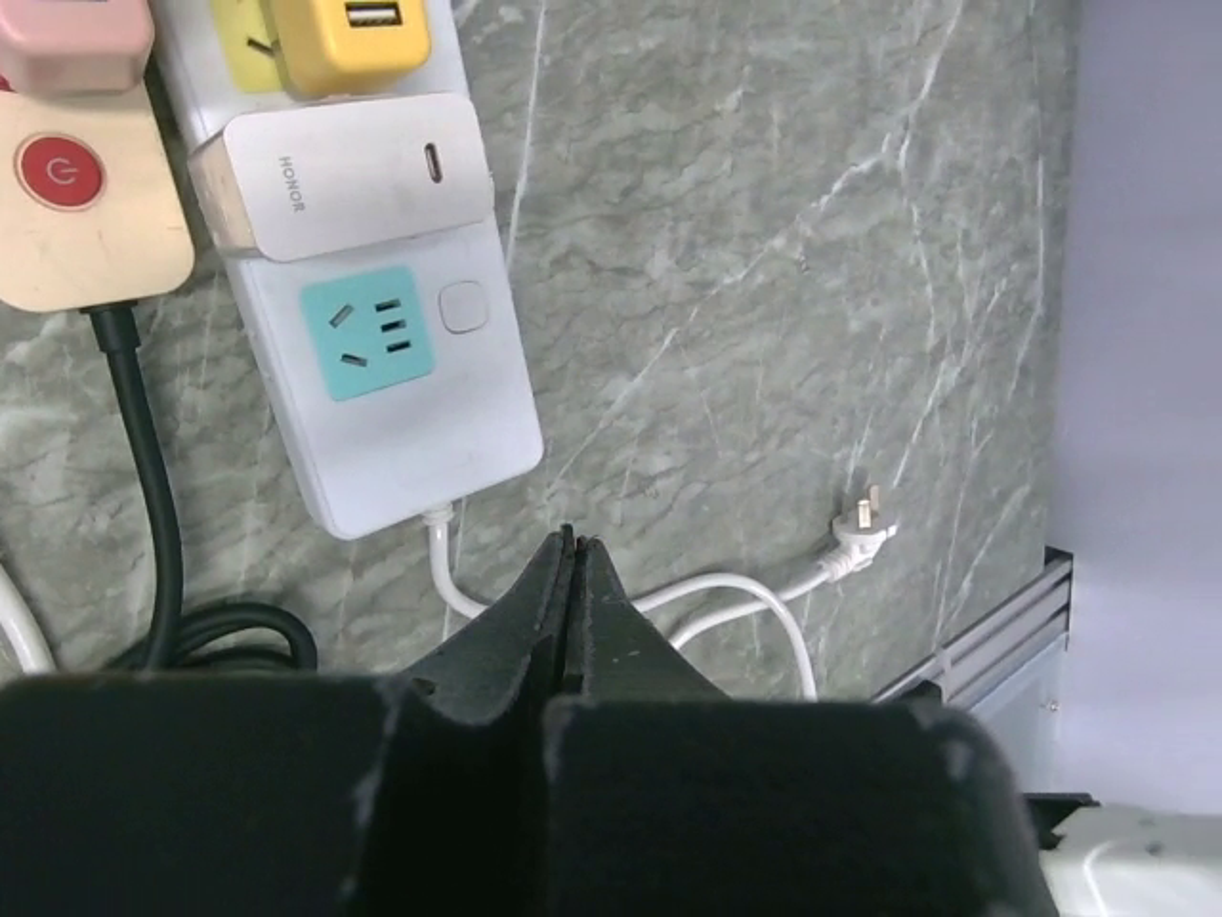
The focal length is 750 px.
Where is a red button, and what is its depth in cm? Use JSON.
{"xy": [62, 172], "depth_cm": 17.3}
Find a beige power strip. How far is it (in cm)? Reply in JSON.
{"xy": [96, 234], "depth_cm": 18.0}
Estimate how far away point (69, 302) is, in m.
0.180
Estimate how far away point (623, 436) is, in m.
0.320
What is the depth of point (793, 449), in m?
0.384
